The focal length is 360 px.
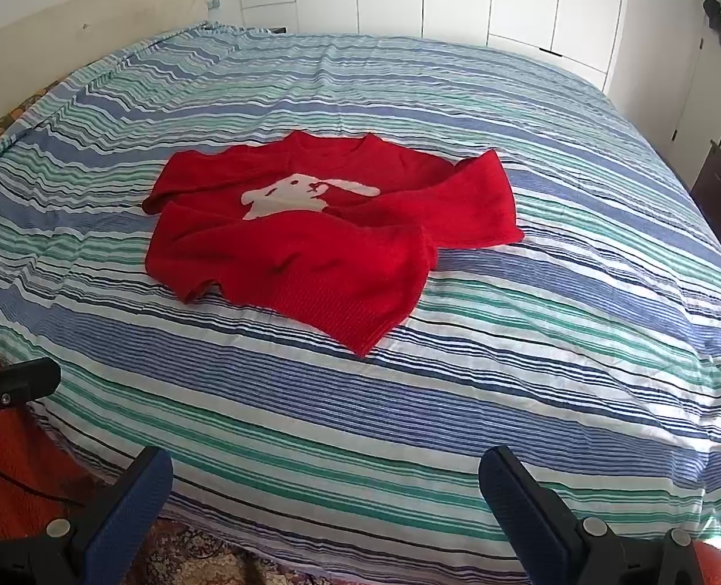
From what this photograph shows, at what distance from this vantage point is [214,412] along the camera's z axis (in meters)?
0.261

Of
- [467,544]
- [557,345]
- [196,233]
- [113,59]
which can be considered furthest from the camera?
[113,59]

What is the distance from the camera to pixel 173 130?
26.13 inches

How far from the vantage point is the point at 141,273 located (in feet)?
1.252

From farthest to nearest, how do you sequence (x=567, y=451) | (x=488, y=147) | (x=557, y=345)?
(x=488, y=147), (x=557, y=345), (x=567, y=451)

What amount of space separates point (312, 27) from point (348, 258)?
7.398 ft

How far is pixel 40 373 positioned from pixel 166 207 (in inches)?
14.29

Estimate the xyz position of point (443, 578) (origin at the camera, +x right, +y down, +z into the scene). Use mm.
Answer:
(64, 193, 187)

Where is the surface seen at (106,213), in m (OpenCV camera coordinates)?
(-0.410, -0.145, 0.480)

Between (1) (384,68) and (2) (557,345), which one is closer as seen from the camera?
(2) (557,345)

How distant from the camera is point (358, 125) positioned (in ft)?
2.052

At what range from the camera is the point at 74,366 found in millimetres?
286

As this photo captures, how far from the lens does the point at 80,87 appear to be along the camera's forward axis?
0.679 meters

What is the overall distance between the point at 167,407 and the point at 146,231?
0.289 meters

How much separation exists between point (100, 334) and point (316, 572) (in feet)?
1.056

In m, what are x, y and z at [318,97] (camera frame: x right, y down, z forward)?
(-0.085, -0.457, 0.750)

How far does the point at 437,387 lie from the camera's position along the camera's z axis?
0.279m

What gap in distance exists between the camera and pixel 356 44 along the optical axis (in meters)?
1.184

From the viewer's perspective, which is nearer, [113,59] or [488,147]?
[488,147]

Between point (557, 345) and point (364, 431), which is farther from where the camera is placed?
point (557, 345)

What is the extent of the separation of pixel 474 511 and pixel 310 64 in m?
1.201

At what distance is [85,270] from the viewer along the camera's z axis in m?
0.390

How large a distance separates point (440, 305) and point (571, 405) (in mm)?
154
